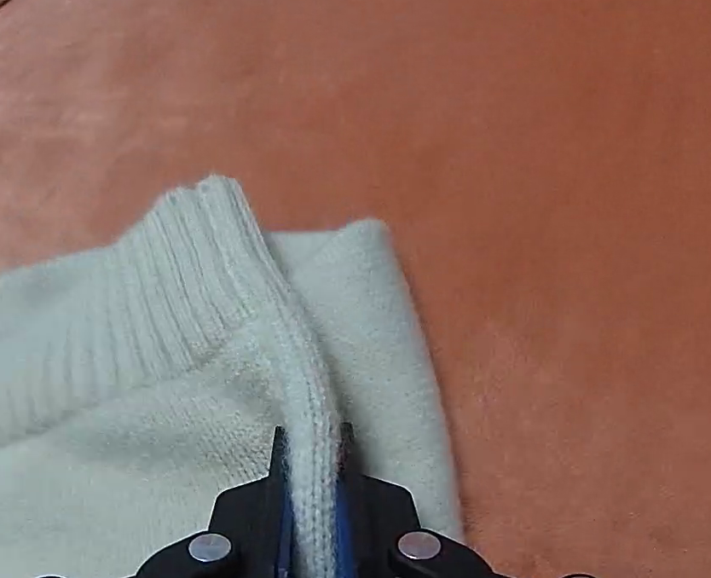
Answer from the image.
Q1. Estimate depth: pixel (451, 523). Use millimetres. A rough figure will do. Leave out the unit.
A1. 113

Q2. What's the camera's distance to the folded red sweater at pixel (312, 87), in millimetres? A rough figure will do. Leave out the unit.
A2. not in frame

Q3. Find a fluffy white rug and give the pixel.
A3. not in the image

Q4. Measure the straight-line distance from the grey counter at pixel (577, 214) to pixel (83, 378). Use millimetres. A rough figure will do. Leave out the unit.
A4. not found

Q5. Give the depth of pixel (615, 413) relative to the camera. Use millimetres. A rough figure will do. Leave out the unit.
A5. 122

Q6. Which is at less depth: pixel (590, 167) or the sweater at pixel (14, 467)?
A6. sweater at pixel (14, 467)

